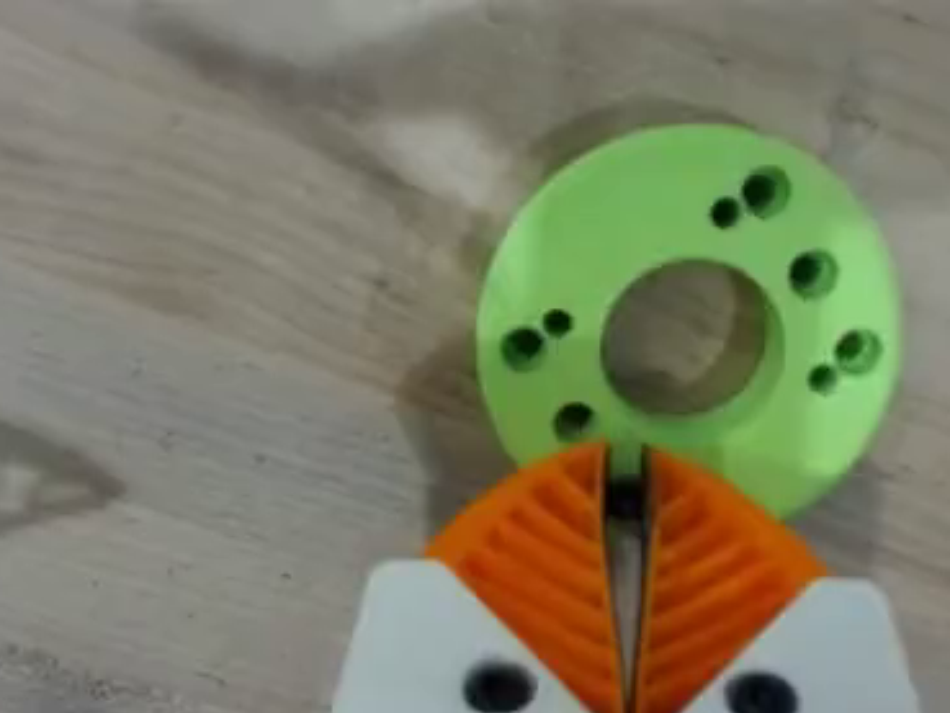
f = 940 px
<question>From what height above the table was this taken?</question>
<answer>21.1 cm</answer>
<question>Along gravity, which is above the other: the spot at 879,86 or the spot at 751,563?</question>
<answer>the spot at 751,563</answer>
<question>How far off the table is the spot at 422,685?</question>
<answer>11.0 cm</answer>
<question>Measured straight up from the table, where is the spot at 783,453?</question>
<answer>1.6 cm</answer>
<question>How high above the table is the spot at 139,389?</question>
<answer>0.0 cm</answer>
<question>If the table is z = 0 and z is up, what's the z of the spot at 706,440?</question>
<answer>1.5 cm</answer>
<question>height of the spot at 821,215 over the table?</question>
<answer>1.8 cm</answer>
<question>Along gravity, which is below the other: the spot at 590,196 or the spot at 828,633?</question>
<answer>the spot at 590,196</answer>
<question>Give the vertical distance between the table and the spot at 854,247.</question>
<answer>1.7 cm</answer>
